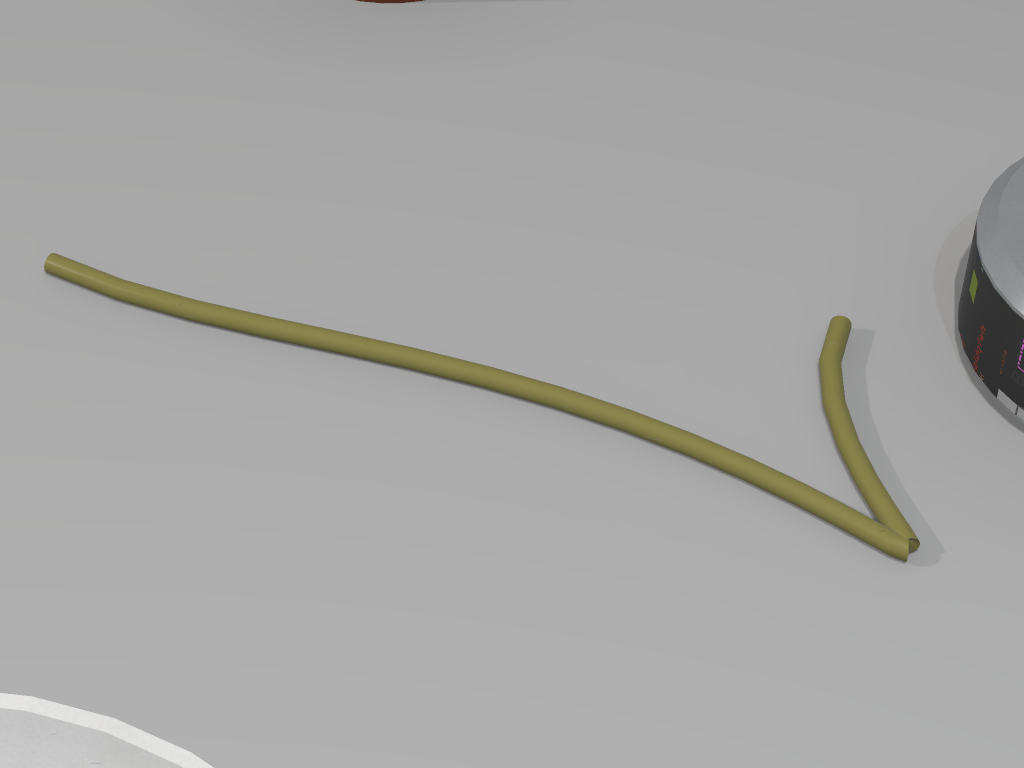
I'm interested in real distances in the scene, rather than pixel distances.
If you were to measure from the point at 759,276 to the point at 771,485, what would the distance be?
0.236ft

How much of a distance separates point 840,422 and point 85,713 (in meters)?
0.19

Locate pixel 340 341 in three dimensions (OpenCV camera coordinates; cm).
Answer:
(-3.9, -1.0, 49.2)

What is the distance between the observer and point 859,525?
454mm

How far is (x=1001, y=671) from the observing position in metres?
0.43

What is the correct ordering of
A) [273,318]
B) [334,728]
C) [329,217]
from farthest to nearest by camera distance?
[329,217] → [273,318] → [334,728]

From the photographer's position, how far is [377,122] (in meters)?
0.56

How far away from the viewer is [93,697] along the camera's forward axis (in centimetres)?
42.4

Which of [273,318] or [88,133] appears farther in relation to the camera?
[88,133]

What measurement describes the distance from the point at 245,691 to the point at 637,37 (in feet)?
0.78

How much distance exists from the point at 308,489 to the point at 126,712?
67mm

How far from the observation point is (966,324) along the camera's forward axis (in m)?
0.49

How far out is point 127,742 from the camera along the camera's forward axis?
34.9cm

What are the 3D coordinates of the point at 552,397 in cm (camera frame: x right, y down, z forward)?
(0.9, 0.3, 48.0)

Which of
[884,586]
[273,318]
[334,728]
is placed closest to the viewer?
[334,728]

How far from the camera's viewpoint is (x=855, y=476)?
0.47 meters

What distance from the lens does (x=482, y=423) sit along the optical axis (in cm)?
48.0

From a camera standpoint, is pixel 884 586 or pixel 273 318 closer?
pixel 884 586

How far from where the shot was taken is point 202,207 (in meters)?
0.53

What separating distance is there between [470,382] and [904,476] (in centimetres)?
9.7

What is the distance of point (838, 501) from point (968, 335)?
57mm

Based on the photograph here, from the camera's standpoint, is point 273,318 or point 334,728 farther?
point 273,318

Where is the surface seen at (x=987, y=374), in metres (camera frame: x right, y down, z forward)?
(0.105, -0.002, 0.482)
